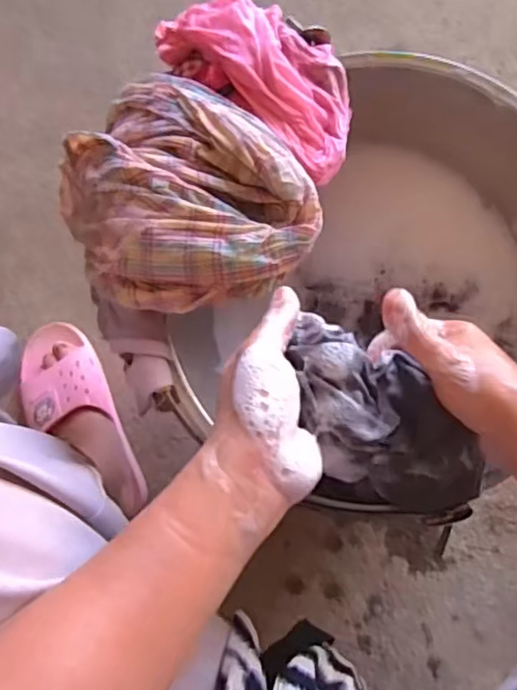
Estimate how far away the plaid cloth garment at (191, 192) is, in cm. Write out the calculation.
Edges: (60, 192), (319, 194)
Physical size: about 18.0 cm
Size in pixels = sqrt((319 - 60)^2 + (194 - 192)^2) = 259 px
Focal length: about 630 px
Depth = focal length * physical size / size in pixels = 630 * 18.0 / 259 = 43.8 cm
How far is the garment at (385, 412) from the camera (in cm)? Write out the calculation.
Edges: (341, 327), (341, 499)
Physical size: about 10.5 cm
Size in pixels = 499 - 327 = 172 px
Depth = focal length * physical size / size in pixels = 630 * 10.5 / 172 = 38.5 cm
